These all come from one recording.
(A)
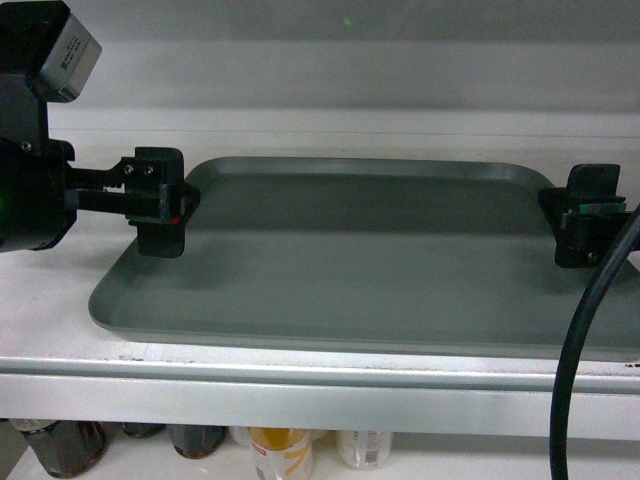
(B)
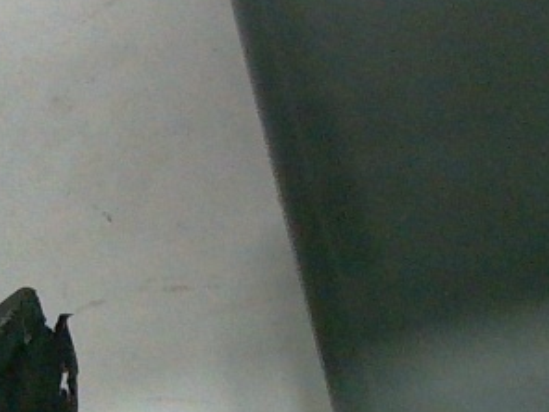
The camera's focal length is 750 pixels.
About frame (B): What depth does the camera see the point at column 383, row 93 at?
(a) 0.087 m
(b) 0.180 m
b
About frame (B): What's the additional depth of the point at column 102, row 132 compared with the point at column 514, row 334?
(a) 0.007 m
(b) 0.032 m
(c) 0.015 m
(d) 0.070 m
b
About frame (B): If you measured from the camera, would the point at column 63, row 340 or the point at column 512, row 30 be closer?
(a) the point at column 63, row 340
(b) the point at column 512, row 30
a
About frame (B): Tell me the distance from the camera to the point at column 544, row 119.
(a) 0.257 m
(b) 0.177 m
b
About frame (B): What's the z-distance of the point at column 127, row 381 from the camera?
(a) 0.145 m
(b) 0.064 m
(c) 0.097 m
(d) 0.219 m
a
